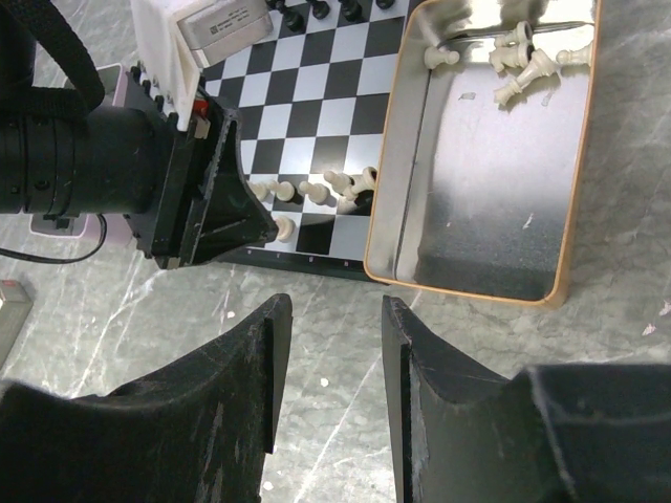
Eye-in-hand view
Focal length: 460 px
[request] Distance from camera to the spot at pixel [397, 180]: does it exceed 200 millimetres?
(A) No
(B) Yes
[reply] B
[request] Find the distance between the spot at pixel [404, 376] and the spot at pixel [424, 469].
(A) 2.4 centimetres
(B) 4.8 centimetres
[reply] A
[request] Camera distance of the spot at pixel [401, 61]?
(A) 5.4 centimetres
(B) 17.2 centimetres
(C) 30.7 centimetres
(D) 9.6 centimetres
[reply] C
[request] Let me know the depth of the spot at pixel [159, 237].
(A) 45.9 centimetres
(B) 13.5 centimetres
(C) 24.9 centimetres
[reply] C
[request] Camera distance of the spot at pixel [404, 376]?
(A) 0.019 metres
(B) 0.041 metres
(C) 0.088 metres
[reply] C
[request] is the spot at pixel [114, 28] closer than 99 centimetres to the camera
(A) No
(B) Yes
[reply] B
